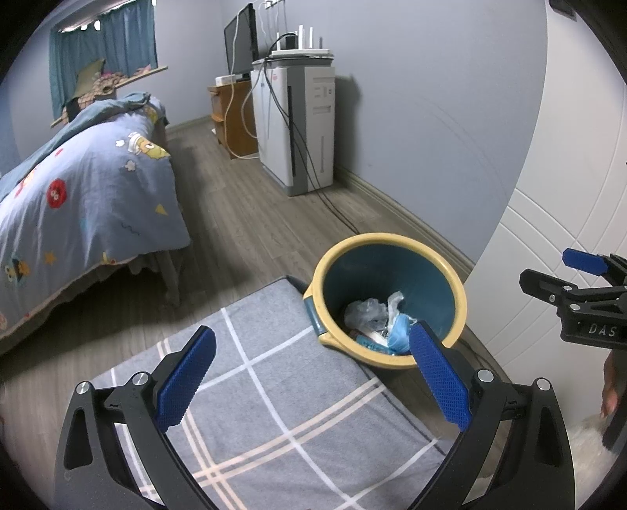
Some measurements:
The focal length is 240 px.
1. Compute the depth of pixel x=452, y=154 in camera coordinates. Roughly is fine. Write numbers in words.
Fifty-eight centimetres
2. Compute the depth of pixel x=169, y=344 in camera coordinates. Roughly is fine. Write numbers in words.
Thirty-three centimetres
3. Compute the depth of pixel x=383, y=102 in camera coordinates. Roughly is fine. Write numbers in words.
Seventy centimetres
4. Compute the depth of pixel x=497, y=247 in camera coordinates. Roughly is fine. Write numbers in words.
Forty-three centimetres
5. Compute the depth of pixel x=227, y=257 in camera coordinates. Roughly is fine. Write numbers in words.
Seventy-nine centimetres
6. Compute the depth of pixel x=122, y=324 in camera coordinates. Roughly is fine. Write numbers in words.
Fifty-nine centimetres
